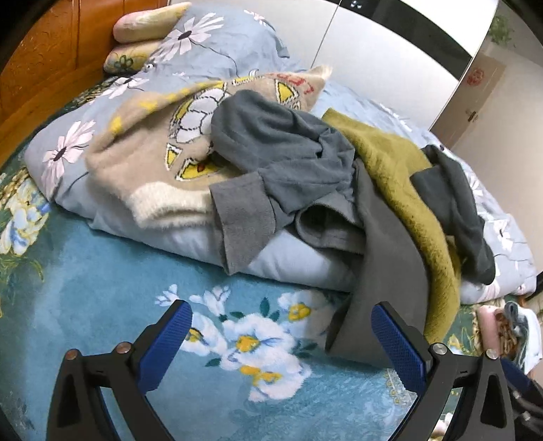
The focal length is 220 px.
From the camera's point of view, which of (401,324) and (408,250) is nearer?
(401,324)

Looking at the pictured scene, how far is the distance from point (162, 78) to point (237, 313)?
20.40 inches

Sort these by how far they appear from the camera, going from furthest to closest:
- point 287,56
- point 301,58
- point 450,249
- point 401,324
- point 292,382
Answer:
point 301,58 → point 287,56 → point 450,249 → point 292,382 → point 401,324

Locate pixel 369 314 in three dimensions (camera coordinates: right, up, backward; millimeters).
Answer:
(95, -90, -182)

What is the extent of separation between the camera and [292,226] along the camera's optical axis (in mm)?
268

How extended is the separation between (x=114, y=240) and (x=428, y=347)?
0.335m

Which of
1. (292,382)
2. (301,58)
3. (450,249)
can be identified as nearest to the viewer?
(292,382)

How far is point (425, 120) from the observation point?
1.248 meters

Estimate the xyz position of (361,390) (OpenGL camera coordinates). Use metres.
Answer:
(0.112, -0.211, -0.192)

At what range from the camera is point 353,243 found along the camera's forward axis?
0.245m

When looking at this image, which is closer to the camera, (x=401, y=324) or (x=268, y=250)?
(x=401, y=324)

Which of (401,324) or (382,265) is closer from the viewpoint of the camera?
(401,324)

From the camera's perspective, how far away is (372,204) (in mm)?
276

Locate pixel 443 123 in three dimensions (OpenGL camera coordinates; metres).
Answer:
(2.409, 1.451, -2.130)

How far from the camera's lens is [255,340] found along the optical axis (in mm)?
218

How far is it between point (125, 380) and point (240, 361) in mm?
187

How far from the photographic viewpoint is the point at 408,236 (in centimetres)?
24.1

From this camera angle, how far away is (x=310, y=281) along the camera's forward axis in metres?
0.259

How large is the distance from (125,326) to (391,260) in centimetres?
30.7

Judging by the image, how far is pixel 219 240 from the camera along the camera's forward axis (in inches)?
8.69

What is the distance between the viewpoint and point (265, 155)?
0.268 m

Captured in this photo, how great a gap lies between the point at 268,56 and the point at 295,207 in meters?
0.730

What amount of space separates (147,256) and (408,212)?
353 millimetres
